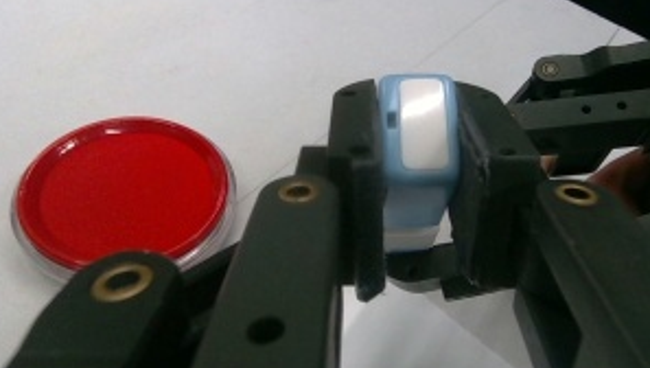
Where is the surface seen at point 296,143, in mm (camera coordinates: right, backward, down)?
(-14, -246, -21)

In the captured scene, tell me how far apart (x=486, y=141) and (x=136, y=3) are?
0.898 feet

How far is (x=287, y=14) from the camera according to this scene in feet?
1.039

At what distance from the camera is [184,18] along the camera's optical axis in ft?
0.964

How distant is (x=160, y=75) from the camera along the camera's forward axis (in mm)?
260

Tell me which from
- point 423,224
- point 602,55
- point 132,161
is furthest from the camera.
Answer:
point 132,161

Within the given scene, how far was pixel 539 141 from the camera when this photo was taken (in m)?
0.140

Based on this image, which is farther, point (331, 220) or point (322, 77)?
point (322, 77)

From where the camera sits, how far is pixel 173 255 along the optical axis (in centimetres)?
18.2

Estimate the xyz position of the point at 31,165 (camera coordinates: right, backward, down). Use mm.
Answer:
(-111, -194, -7)

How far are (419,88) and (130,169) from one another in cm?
14.3

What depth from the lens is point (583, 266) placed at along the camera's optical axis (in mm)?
59

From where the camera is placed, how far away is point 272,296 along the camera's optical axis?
59mm

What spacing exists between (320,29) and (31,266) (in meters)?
0.209

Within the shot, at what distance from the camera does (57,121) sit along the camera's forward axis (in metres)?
0.230

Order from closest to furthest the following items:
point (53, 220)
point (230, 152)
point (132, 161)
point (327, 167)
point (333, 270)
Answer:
point (333, 270), point (327, 167), point (53, 220), point (132, 161), point (230, 152)

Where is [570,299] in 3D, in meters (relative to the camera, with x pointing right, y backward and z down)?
(0.034, -0.063, 0.016)

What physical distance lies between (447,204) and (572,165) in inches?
3.43

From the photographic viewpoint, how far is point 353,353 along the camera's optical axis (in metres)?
0.182

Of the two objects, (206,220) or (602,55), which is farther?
(206,220)

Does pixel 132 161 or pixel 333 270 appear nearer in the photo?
pixel 333 270

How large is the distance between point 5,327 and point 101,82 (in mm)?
126

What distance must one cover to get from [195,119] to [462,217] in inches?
7.13
